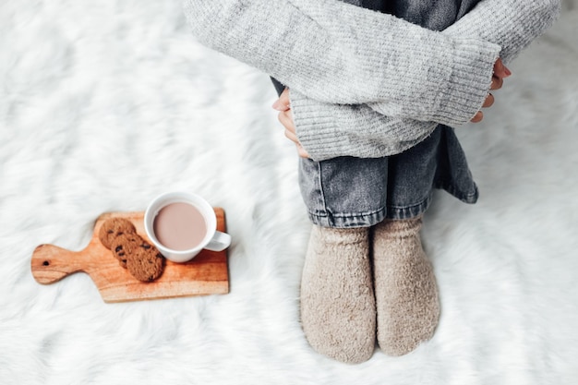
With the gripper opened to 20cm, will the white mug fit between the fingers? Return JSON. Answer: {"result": true}
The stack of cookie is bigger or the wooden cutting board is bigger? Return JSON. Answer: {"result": "wooden cutting board"}
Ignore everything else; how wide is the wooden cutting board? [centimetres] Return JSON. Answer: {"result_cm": 12}
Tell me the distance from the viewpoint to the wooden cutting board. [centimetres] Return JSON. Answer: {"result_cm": 129}
